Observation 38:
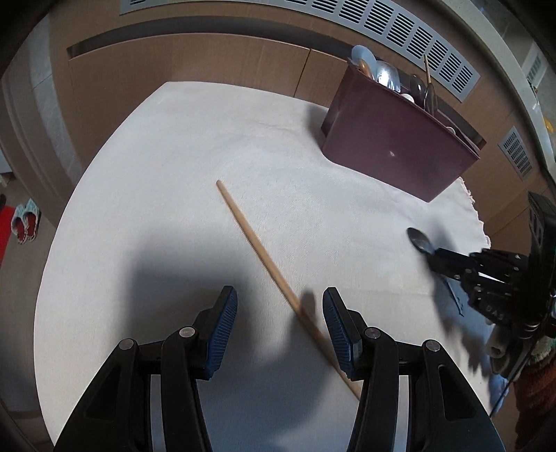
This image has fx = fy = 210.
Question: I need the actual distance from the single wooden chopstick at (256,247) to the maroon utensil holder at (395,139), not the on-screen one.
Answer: approx. 171 millimeters

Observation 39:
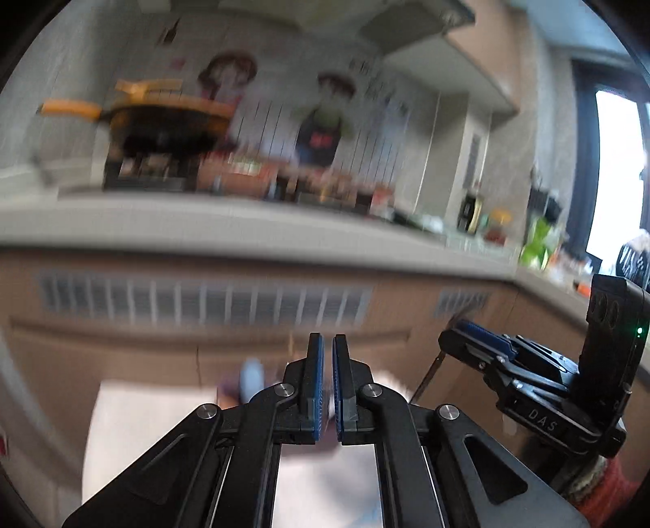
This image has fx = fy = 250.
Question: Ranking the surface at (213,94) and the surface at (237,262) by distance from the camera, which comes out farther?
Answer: the surface at (213,94)

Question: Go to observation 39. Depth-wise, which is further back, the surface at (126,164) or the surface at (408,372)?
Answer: the surface at (408,372)

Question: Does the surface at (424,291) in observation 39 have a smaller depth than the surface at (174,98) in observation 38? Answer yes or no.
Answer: no

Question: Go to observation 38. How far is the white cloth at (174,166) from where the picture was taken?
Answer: approx. 162 millimeters

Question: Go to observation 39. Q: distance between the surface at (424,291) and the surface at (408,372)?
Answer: approx. 255 millimeters

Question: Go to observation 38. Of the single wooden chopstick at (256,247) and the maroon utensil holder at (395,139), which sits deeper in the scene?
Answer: the maroon utensil holder

